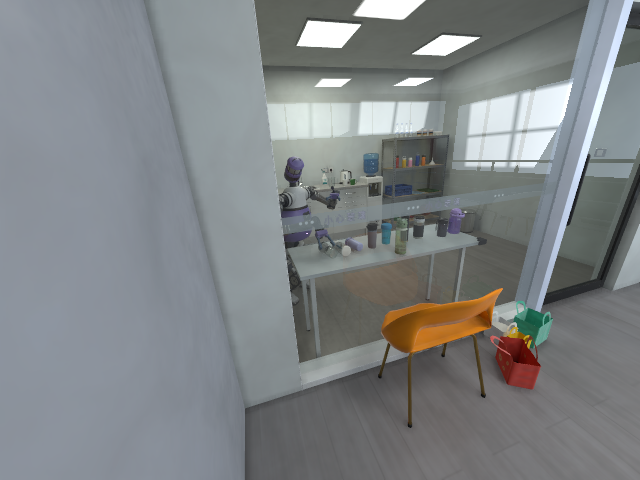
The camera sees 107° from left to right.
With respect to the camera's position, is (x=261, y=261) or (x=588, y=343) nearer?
(x=261, y=261)

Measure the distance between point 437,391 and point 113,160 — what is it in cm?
186.9

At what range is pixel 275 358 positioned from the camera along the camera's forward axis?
1.402m

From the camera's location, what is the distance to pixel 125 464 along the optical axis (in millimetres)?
354

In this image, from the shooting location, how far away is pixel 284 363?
1.433m

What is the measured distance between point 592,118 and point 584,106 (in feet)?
0.306

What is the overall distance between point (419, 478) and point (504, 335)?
1.161 m

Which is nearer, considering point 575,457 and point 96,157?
point 96,157

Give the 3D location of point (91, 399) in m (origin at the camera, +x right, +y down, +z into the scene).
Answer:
(-0.298, 0.208, 0.311)

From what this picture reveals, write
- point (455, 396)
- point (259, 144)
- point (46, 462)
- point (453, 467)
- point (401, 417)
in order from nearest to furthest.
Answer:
1. point (46, 462)
2. point (259, 144)
3. point (453, 467)
4. point (401, 417)
5. point (455, 396)

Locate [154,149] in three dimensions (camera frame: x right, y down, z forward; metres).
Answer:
(-0.467, -0.255, 0.671)

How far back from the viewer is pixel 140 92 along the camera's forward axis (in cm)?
63.8

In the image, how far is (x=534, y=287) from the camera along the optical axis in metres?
1.999

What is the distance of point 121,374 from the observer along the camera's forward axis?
1.238ft

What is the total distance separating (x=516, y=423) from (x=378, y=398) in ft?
2.366

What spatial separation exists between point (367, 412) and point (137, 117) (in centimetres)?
169.6

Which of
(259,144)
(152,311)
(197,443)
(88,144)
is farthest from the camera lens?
(259,144)

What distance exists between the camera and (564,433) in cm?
122.3

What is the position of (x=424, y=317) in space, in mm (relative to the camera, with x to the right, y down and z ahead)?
(481, 357, 1095)

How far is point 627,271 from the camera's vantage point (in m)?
2.265

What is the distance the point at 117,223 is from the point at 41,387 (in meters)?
0.272

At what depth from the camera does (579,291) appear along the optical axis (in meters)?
2.256

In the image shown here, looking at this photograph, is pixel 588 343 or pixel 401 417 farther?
pixel 588 343
